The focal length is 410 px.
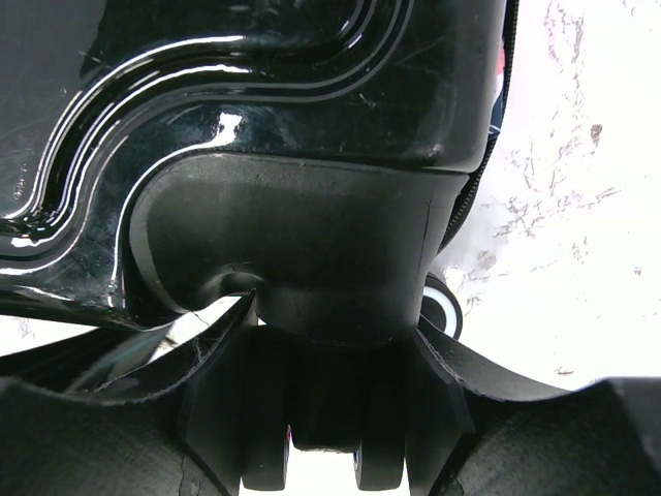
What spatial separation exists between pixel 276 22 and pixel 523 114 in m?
0.229

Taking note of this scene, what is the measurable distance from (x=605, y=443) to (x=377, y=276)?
0.073m

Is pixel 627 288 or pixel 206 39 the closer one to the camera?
pixel 206 39

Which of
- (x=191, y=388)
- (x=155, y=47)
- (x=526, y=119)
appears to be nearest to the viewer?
(x=191, y=388)

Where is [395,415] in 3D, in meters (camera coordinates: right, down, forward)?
(0.019, 0.048, 0.116)

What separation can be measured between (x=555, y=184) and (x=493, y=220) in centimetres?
4.6

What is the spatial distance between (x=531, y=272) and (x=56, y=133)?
0.278 metres

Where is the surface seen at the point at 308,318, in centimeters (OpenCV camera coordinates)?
(-0.6, 1.9, 11.1)

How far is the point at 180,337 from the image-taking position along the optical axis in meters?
0.332

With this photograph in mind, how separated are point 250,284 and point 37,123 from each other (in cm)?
6.5

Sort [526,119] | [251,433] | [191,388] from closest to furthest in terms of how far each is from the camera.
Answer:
1. [191,388]
2. [251,433]
3. [526,119]

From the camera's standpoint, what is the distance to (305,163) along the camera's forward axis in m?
0.096

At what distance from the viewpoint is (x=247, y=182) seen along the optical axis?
9.9cm

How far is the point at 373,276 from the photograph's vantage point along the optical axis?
10.7 cm

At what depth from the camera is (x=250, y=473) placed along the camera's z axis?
112 mm

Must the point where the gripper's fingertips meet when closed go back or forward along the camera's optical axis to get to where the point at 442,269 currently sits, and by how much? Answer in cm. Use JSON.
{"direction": "forward", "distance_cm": 13.9}

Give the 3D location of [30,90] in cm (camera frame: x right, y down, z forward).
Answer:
(-7.1, -3.8, 9.5)

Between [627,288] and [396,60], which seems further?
[627,288]

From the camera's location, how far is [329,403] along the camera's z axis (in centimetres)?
11.7

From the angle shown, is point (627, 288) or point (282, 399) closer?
point (282, 399)

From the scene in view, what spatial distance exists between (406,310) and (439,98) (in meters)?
0.056

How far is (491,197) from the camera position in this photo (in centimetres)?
27.6

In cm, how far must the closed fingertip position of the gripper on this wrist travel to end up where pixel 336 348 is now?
3.6

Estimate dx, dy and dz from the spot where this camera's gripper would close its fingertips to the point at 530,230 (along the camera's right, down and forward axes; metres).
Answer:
(0.140, -0.033, 0.125)

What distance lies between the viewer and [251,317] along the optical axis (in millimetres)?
121

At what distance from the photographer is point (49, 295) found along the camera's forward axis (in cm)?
10.6

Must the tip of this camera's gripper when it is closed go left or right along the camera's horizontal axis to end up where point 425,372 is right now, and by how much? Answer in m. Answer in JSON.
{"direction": "right", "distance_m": 0.023}
